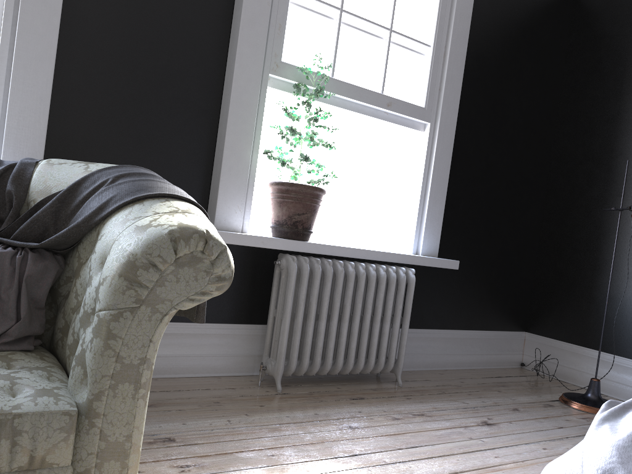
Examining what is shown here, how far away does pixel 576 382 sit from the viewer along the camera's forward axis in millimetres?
4591

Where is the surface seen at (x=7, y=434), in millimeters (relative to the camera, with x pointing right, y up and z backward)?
(-769, -464, -1363)

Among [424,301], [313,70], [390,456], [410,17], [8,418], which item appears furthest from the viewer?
[424,301]

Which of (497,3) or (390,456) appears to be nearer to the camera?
(390,456)

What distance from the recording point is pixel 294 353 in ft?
10.9

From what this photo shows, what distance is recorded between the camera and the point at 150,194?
184 centimetres

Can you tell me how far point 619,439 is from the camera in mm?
1635

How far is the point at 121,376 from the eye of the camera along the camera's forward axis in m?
1.49

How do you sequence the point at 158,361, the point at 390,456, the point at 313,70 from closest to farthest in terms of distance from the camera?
the point at 390,456 → the point at 158,361 → the point at 313,70

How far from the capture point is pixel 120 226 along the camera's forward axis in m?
1.73

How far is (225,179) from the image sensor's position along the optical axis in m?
3.23

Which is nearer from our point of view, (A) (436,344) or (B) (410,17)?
(B) (410,17)

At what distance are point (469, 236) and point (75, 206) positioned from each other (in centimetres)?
338

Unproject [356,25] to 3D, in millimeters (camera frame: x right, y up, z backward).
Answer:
(272, 1497, -3684)

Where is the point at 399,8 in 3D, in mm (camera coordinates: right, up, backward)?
(590, 1691, -3863)

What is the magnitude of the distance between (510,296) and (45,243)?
4096 millimetres

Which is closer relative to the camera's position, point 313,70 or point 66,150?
point 66,150

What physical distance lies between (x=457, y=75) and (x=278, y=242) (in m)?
2.01

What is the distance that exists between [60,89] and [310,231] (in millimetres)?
1589

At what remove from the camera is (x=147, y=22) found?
305 cm

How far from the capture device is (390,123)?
13.1ft

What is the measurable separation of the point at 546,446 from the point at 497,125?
8.89 ft

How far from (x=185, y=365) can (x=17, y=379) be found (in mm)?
1810
